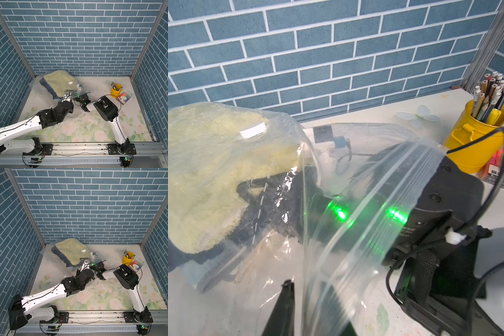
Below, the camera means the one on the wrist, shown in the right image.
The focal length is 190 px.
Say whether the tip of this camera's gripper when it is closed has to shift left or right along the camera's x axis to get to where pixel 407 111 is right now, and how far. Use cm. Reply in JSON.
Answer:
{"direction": "right", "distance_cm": 22.2}

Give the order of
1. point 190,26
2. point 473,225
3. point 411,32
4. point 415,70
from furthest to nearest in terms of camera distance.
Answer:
point 415,70, point 411,32, point 190,26, point 473,225

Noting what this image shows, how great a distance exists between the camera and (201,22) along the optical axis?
1.173 ft

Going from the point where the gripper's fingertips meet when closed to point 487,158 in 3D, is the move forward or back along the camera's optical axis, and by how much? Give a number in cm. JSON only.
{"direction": "forward", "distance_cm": 34.5}

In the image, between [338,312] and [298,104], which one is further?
[298,104]

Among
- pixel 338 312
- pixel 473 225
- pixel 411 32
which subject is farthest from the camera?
pixel 411 32

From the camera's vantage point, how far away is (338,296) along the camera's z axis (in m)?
0.08

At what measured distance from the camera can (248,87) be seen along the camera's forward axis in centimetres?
47.1

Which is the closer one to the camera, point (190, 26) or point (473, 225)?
point (473, 225)

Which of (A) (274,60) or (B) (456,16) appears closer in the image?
(A) (274,60)

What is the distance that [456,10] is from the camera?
1.803ft

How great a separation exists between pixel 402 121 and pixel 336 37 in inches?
10.73

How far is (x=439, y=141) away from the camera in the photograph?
53.0 centimetres

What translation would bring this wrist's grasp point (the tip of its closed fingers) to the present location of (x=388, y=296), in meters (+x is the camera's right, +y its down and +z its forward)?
(0.093, 0.129, 0.203)

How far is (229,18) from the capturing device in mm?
373

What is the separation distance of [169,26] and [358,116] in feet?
1.57

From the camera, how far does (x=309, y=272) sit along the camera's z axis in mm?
95

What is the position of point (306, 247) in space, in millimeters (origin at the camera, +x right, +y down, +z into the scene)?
(-19, 47, 115)

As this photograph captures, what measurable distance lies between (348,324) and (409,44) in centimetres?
64.1

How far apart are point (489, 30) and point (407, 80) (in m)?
0.23

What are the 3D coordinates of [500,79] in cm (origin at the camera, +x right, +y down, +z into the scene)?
(25.8, -13.1, 35.7)

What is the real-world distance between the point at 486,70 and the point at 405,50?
298 millimetres

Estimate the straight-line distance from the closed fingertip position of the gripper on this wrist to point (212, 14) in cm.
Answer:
49.2

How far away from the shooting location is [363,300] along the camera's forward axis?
28.6cm

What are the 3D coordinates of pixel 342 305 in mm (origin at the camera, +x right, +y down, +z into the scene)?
(2, 55, 79)

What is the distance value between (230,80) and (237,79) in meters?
0.02

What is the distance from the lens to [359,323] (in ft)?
0.88
